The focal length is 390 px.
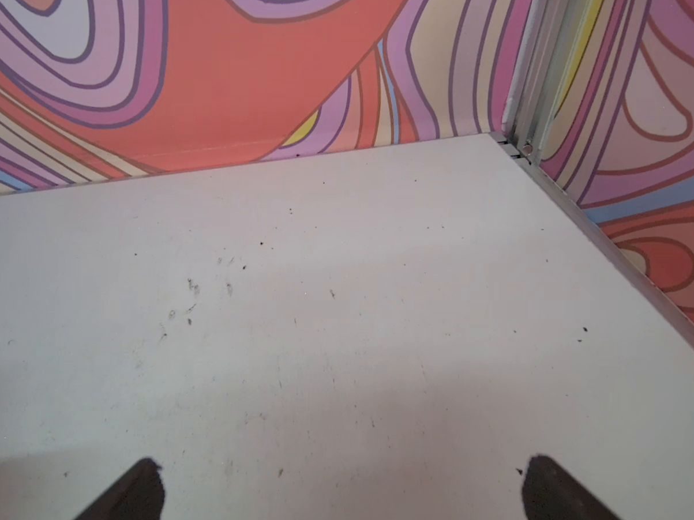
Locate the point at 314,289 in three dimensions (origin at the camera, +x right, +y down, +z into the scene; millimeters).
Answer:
(-24, 20, 275)

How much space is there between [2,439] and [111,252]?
5.51 inches

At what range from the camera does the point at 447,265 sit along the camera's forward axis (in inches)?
11.35

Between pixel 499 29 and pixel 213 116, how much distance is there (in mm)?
304

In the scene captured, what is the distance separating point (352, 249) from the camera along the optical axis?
0.994ft

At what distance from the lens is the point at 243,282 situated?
0.921ft

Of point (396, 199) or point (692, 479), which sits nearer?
point (692, 479)

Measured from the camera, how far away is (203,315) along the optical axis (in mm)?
261

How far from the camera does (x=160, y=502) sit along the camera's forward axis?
9.3 centimetres

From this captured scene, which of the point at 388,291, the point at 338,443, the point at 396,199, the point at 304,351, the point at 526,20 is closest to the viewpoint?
the point at 338,443

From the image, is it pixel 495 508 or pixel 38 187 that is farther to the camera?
pixel 38 187

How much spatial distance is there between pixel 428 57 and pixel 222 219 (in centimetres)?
26.1

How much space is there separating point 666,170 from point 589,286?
12.4 cm

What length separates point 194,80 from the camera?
1.224 ft

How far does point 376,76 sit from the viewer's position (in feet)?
1.32

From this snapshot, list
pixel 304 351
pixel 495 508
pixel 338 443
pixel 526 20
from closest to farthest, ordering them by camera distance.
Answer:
pixel 495 508
pixel 338 443
pixel 304 351
pixel 526 20

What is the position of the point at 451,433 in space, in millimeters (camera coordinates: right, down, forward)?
(54, 85, 203)

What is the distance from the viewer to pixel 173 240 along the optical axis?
1.034ft

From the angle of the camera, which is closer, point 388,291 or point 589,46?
point 388,291

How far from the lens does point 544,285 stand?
0.890 feet

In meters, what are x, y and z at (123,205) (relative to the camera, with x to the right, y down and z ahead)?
(-0.205, -0.047, 0.350)

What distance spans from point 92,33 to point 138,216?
0.16 m

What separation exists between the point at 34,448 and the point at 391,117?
397mm
